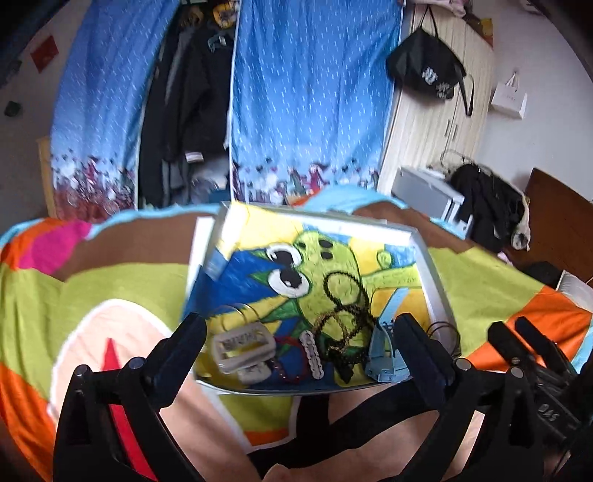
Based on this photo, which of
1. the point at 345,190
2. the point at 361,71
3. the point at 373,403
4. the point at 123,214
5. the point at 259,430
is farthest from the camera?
the point at 361,71

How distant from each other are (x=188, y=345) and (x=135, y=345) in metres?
0.18

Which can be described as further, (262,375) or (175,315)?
(175,315)

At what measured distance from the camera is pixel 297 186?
0.93 m

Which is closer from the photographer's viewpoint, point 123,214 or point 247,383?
point 247,383

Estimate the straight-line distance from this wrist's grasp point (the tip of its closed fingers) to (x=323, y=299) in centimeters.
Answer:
16.9

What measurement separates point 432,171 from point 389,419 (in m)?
1.07

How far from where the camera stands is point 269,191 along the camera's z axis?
0.93 meters

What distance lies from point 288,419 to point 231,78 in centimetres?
95.9

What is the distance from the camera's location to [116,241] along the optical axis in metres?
0.30

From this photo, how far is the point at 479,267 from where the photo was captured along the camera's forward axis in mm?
403

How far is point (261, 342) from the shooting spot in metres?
0.21

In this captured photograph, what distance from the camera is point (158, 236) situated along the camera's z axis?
318 mm

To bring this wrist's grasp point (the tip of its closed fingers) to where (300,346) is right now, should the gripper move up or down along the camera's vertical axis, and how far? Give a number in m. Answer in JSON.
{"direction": "down", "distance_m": 0.076}

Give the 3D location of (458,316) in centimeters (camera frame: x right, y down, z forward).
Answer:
(26.7, 11.1, 29.7)

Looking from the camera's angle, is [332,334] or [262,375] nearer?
[262,375]

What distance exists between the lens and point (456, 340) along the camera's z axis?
0.26 m

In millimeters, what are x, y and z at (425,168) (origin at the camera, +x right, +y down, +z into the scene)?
(649, -410, 970)

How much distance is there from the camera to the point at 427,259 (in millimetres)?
354

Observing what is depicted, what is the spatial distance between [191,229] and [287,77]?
0.73 m

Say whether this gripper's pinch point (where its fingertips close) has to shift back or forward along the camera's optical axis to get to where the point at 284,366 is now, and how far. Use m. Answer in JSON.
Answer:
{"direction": "forward", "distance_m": 0.095}

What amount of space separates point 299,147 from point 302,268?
0.69 metres

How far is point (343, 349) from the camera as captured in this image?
0.25m

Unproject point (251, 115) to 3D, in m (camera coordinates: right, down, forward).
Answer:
(-0.174, -0.501, 0.735)

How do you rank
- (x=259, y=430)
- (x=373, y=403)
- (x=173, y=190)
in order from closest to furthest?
(x=259, y=430)
(x=373, y=403)
(x=173, y=190)

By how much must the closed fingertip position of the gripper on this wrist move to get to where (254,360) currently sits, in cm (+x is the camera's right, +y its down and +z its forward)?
(-4.1, 7.1, 6.6)

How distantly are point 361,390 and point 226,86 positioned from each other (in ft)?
3.27
